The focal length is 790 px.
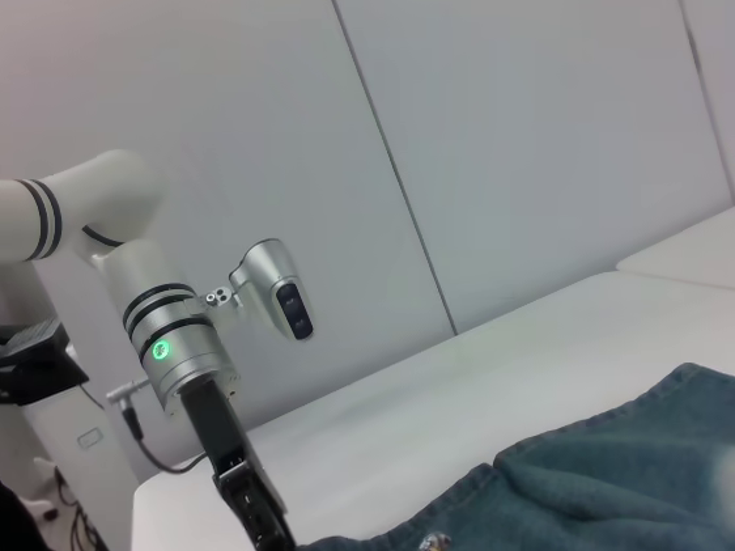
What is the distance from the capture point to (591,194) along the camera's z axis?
94.5 centimetres

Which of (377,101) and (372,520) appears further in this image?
(377,101)

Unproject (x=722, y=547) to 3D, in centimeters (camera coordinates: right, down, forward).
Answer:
(17.5, 13.4, 39.7)

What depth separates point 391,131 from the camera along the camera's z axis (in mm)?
879

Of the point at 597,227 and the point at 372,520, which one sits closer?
the point at 372,520

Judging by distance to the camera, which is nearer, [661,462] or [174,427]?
[661,462]

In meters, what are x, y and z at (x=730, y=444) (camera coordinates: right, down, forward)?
(0.224, 0.104, 0.496)

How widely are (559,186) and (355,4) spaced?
0.312 meters

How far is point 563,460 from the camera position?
536 millimetres

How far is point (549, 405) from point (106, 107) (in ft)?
1.706

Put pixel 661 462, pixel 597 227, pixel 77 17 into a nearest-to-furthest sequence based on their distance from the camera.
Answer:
pixel 661 462, pixel 77 17, pixel 597 227

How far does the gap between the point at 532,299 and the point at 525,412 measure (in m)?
0.316

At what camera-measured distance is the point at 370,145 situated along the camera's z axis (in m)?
0.875

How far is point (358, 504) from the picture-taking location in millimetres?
605

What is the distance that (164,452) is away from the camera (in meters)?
0.871

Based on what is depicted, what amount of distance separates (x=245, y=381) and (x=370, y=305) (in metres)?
0.164

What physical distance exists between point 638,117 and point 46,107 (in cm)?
65.6

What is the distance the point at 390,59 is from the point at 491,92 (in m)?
0.122

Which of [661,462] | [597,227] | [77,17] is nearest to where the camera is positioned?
[661,462]

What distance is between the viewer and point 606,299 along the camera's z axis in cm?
84.6

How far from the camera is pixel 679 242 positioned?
36.86 inches

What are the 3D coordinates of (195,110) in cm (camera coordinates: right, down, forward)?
(-17.9, -17.2, 82.5)

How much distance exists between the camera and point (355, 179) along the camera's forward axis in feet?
2.875
